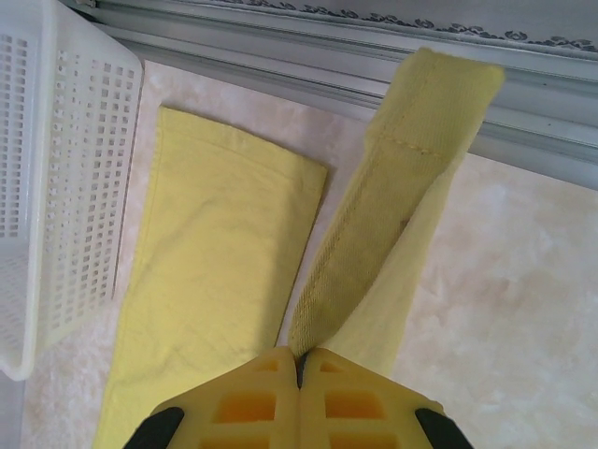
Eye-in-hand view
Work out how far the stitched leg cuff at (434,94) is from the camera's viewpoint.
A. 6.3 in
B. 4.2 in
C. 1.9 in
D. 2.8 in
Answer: B.
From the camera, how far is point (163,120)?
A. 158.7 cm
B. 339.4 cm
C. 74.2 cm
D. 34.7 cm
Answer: D.
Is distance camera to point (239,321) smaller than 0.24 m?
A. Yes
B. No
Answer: B.
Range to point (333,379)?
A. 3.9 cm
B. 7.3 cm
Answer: B.
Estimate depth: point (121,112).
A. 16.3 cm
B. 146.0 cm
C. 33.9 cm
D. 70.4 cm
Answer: C.
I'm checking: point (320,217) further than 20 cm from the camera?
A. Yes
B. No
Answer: A.
